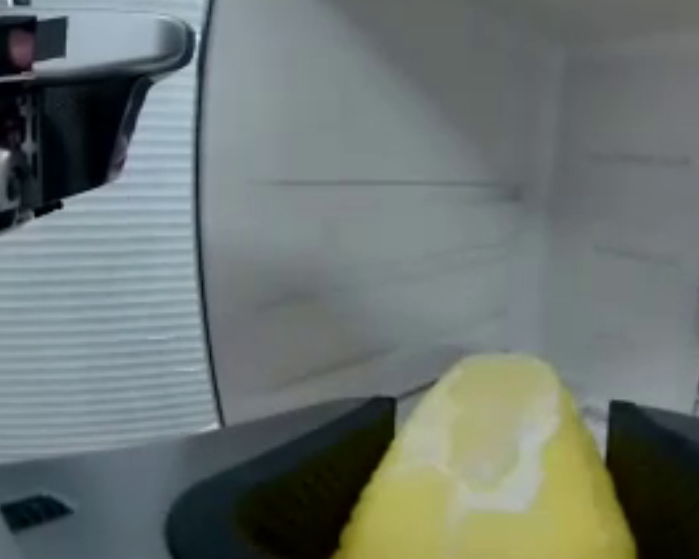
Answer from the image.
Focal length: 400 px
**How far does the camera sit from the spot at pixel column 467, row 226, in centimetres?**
22.7 centimetres

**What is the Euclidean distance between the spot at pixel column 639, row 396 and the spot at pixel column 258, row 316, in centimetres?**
22.6 centimetres

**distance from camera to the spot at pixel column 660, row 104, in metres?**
0.162 metres

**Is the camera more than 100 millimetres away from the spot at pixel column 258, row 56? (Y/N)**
Y

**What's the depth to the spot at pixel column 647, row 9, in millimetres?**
128 millimetres

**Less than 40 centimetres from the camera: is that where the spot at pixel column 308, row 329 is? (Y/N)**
Y

